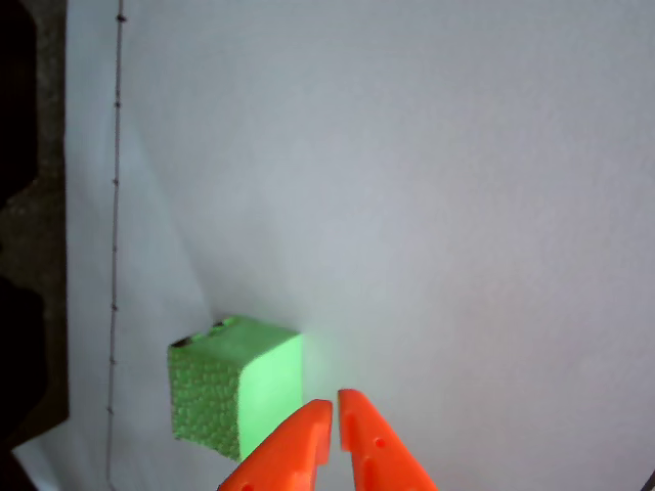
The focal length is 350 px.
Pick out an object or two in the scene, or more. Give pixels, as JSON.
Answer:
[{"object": "block", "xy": [235, 389]}]

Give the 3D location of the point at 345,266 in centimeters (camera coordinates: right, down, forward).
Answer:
(0.7, 0.6, 12.5)

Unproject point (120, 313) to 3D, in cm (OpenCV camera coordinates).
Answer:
(-11.3, 3.5, 19.7)

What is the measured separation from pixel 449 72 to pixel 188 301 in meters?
0.141

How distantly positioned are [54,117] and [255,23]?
0.427 feet

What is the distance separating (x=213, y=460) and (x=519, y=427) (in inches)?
5.67

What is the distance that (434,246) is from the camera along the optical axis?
0.107 m

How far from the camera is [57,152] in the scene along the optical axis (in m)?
0.190

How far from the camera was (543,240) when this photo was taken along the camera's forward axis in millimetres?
92

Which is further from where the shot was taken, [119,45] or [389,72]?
[119,45]

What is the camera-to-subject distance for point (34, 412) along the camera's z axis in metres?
0.220

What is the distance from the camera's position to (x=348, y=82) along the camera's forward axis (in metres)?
0.113

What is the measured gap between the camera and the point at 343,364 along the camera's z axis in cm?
13.2

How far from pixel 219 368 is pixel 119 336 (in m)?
0.120

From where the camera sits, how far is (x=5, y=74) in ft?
0.536

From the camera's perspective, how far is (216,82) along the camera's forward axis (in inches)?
5.48

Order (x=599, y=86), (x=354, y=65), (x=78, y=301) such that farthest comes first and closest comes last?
(x=78, y=301) > (x=354, y=65) > (x=599, y=86)
